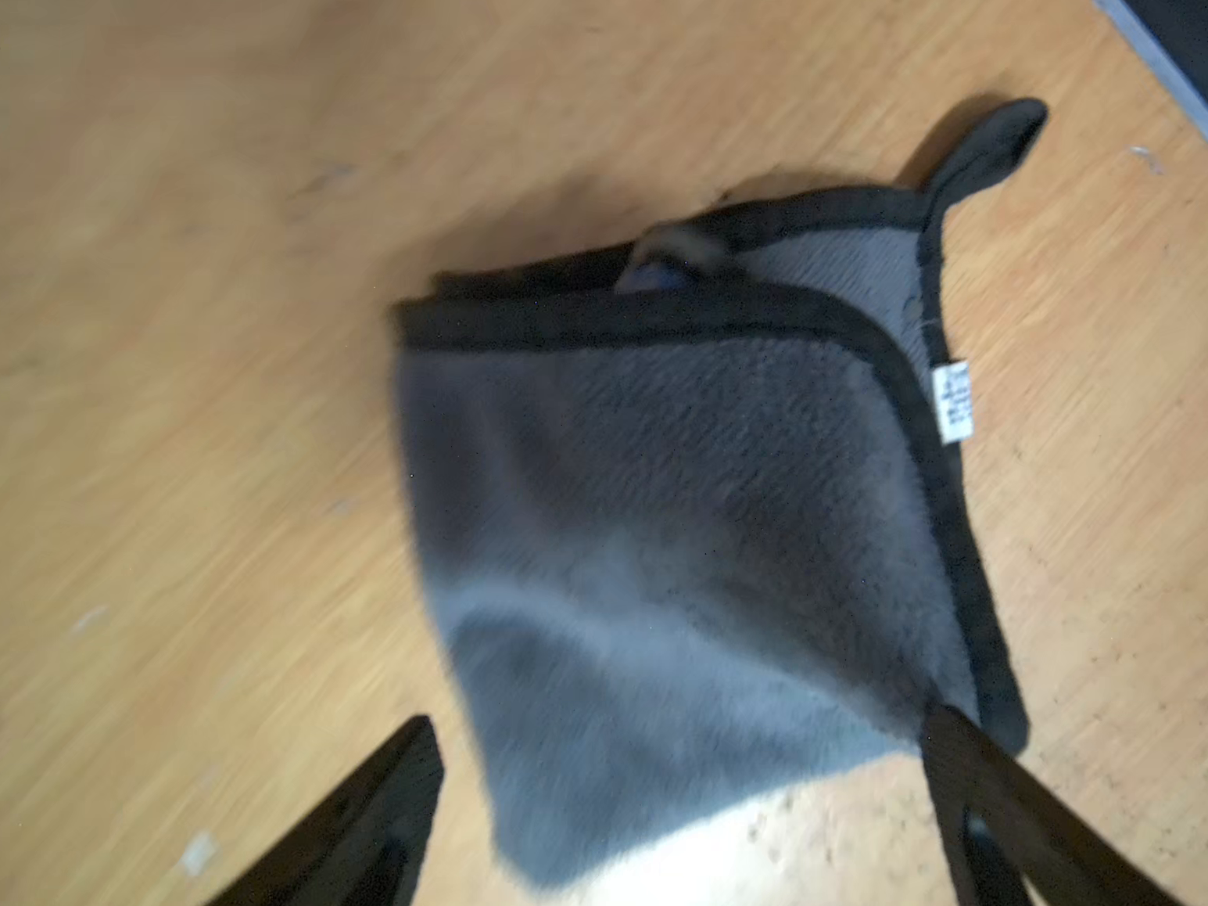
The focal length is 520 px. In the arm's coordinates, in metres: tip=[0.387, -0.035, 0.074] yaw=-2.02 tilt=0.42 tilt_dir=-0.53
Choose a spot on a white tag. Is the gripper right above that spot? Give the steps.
White tag: pixel (950, 377)
Where the gripper would land: (660, 608)
Error right in the picture ≈ 0.085 m
Error up in the picture ≈ 0.066 m
Picture right, in the arm's axes = (cos(yaw), sin(yaw)) = (cos(-2.02), sin(-2.02)) = (-0.434, -0.901)
Picture up, in the arm's axes = (-sin(yaw), cos(yaw)) = (0.901, -0.434)
Move = error right · picture right + error up · picture up = 0.085 · (-0.434, -0.901) + 0.066 · (0.901, -0.434) = (0.023, -0.105) m
Goal = tip + move = (0.387, -0.035) + (0.023, -0.105) = (0.410, -0.140) m
Distance to move = √(0.023² + (-0.105)²) = 0.107 m
Lined up (within 0.02 m)? 0.107 ≥ 0.02, so no
